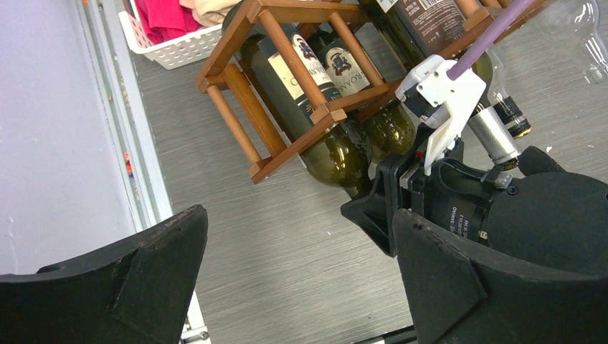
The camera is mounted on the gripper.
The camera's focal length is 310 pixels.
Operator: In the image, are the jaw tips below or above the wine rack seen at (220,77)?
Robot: The jaw tips appear below the wine rack seen at (220,77) in the image.
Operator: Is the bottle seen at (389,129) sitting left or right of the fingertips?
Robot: Going by the photo, right.
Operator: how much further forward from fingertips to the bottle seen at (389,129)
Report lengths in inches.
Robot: It's 8.0in.
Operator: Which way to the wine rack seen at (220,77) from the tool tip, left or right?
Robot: Left for the wine rack seen at (220,77).
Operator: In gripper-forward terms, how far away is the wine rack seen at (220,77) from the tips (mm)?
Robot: About 211mm, forward only.
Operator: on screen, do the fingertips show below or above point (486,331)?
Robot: In the picture, the fingertips are above point (486,331).
